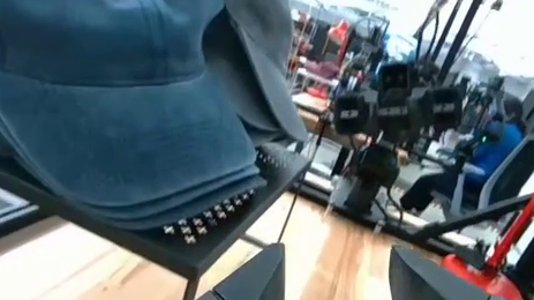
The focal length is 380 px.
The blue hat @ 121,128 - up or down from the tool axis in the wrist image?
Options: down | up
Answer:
up
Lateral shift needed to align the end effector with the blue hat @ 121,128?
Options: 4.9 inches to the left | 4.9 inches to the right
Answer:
4.9 inches to the left
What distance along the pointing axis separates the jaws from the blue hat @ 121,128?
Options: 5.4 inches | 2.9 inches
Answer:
5.4 inches
